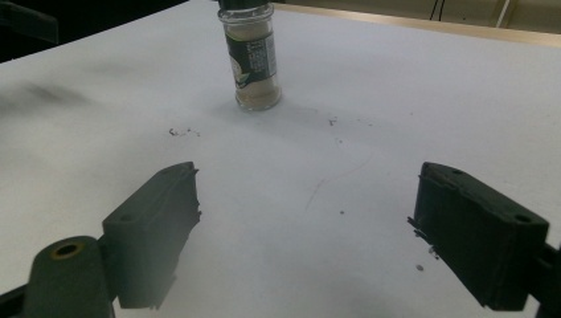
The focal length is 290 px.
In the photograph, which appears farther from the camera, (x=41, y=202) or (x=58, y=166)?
(x=58, y=166)

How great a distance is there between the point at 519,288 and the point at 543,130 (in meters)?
0.195

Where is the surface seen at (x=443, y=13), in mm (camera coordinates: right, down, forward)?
(713, -629, 1242)

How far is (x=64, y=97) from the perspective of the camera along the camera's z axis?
0.308 meters

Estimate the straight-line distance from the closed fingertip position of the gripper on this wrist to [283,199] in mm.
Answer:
65

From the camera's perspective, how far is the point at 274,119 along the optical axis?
0.783 ft

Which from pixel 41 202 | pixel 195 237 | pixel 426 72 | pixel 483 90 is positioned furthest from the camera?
pixel 426 72

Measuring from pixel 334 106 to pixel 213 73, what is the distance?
14.7 cm

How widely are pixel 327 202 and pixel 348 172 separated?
28 millimetres

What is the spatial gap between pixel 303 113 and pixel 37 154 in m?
0.221

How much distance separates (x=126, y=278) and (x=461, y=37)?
394mm

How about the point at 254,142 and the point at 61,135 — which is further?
the point at 61,135

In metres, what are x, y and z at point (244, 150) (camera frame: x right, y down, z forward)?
(-0.027, -0.006, 0.213)

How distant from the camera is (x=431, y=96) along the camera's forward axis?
244mm

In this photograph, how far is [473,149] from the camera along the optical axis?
0.629 feet

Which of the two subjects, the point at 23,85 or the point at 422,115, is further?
the point at 23,85

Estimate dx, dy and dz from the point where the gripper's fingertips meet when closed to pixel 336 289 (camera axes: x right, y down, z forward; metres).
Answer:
(0.017, 0.054, 0.020)

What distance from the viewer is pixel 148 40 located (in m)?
0.423

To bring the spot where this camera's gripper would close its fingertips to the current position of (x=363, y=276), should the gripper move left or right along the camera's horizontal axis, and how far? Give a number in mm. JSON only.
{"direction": "right", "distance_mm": 30}

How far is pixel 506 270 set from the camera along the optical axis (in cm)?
6.3

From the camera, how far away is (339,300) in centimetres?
12.8

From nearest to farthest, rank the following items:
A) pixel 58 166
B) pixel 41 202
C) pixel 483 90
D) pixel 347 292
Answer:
pixel 347 292, pixel 41 202, pixel 58 166, pixel 483 90

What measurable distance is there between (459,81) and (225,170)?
0.730 ft

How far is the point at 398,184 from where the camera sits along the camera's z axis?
6.87 inches

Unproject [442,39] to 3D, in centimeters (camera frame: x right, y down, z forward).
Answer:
(18.8, -13.8, 32.9)

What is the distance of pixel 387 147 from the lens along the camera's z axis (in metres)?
0.200

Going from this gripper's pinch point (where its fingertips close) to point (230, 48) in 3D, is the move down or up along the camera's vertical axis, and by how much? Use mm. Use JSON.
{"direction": "up", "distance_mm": 91}
